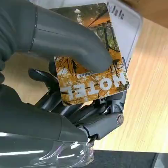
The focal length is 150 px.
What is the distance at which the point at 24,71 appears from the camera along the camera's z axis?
0.632 feet

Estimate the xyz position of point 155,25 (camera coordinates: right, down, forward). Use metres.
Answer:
(0.104, -0.085, 0.207)

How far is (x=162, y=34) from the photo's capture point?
0.213 meters

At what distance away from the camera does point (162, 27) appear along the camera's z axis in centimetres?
21.0

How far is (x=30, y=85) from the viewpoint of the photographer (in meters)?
0.198

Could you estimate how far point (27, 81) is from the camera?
196mm

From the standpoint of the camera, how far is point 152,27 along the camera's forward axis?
0.206 meters

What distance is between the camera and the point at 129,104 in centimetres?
22.0

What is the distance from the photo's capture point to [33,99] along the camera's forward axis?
204mm
